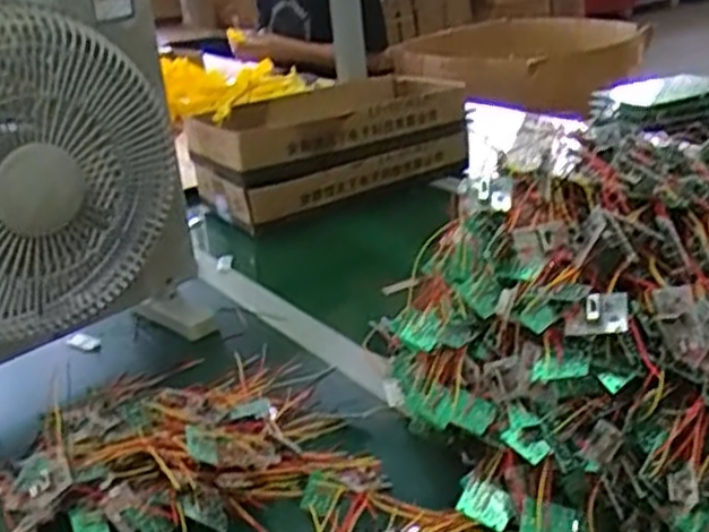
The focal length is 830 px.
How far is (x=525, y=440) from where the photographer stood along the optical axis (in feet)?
1.80

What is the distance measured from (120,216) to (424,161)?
2.083 ft

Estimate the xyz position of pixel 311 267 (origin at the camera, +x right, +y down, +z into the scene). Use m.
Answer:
(-0.067, 0.003, 1.303)

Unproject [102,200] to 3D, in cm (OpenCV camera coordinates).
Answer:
(-26.7, -6.9, 87.7)

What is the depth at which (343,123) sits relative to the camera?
1296 mm

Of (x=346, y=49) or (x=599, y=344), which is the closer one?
(x=599, y=344)

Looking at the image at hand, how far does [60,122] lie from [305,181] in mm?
504

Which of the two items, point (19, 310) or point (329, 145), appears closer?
point (19, 310)

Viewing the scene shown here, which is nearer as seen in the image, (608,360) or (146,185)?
(608,360)

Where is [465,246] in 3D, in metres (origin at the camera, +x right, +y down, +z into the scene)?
(0.081, -0.015, 0.613)

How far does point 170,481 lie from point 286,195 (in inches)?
25.93

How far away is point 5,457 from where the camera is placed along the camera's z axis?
772mm

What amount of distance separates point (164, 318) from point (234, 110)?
540 mm

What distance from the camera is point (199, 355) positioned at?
928mm

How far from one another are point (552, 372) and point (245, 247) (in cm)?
82.8

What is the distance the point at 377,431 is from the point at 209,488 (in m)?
0.17

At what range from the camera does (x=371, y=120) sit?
1.32 meters

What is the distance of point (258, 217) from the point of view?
1274 mm

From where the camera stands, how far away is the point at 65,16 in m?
0.81

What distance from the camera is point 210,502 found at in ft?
2.09

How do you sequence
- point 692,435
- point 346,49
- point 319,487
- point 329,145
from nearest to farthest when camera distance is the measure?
point 692,435 < point 319,487 < point 329,145 < point 346,49

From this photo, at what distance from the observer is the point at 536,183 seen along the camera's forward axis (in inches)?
22.07

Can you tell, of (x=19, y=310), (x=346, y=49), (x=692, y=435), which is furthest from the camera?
(x=346, y=49)
